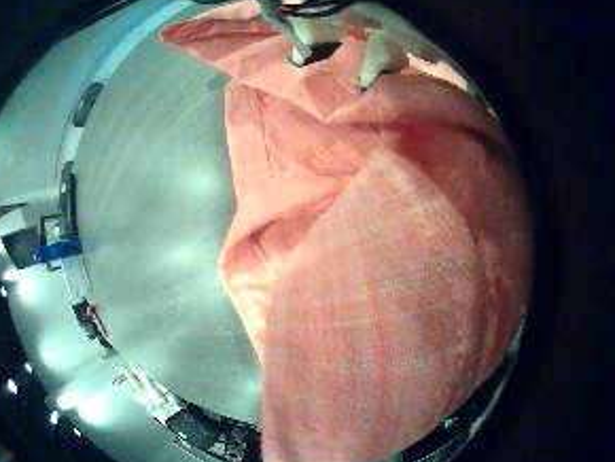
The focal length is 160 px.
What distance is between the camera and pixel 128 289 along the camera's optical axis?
15.0 cm

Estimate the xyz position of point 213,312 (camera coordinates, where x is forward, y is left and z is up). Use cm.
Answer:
(12.9, 9.3, -8.5)

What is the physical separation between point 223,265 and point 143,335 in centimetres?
33.8

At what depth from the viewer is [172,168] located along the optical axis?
4.76 inches

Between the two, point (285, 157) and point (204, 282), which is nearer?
point (285, 157)

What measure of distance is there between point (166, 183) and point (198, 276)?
109 mm

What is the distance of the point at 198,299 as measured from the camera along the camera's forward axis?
0.130 metres

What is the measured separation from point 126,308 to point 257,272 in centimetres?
36.3

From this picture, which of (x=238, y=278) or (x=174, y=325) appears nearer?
(x=238, y=278)

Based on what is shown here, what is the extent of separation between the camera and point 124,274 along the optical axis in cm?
14.8

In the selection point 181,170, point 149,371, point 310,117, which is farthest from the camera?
point 149,371

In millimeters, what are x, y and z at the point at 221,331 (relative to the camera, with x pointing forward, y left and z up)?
(130, 86, -109)

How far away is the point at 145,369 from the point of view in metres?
0.187

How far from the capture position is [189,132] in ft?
0.381

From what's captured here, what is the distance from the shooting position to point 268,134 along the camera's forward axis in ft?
0.342

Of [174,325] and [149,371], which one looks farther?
[149,371]

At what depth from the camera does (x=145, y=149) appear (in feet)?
0.403

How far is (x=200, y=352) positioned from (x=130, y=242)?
7.92 inches

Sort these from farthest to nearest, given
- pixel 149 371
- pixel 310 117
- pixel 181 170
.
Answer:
1. pixel 149 371
2. pixel 181 170
3. pixel 310 117

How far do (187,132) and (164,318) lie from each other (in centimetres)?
25.1

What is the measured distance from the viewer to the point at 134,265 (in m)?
0.140

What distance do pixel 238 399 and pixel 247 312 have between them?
210 mm

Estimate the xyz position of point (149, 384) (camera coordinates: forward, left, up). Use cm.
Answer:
(64.9, 172.0, -185.8)
